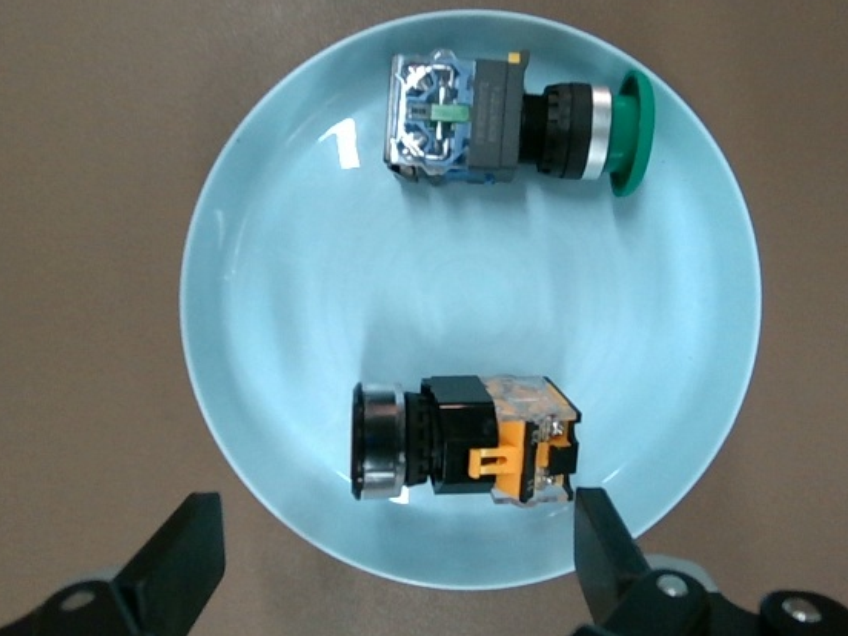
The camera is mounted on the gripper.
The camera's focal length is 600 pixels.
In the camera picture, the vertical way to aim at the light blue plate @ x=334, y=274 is up.
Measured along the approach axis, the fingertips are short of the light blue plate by 4.4 centimeters.
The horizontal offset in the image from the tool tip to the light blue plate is 2.6 centimeters left.
